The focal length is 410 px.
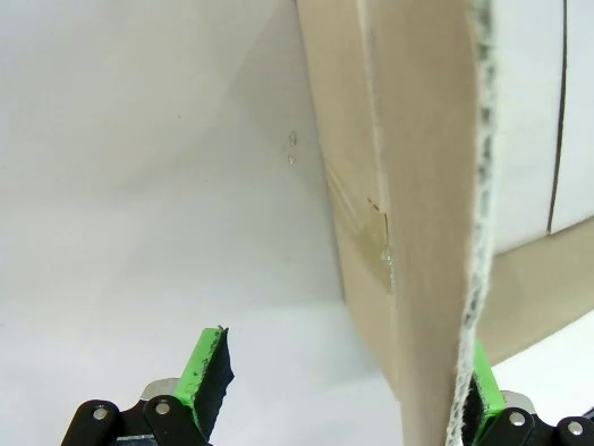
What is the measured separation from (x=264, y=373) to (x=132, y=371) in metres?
0.119

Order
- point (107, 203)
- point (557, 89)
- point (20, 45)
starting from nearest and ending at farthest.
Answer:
point (20, 45), point (107, 203), point (557, 89)

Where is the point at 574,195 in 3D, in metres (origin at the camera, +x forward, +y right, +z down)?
(0.354, 0.283, -0.031)

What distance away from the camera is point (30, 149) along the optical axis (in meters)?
0.216

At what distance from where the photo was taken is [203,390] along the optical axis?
0.108 meters

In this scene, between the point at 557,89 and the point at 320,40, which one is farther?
the point at 557,89

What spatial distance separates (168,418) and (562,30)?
374 millimetres

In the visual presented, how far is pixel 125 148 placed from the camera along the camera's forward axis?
0.235m

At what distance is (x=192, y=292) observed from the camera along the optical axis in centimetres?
29.5

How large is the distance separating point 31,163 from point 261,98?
15.2 centimetres

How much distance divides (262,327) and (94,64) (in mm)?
232

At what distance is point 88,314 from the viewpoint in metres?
0.279

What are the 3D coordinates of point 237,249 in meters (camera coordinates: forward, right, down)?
(0.288, -0.042, 0.018)

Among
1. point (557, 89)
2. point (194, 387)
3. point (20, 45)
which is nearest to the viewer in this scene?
point (194, 387)

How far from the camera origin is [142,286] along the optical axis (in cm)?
28.1

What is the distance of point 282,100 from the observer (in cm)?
24.8

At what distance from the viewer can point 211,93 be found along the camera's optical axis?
9.25 inches

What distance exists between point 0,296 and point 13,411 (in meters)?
0.143

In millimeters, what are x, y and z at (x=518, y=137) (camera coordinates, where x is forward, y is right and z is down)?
(303, 183, -73)

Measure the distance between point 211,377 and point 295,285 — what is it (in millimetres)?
202

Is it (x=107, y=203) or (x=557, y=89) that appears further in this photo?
(x=557, y=89)

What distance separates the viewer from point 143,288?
0.282 m

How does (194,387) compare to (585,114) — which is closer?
(194,387)
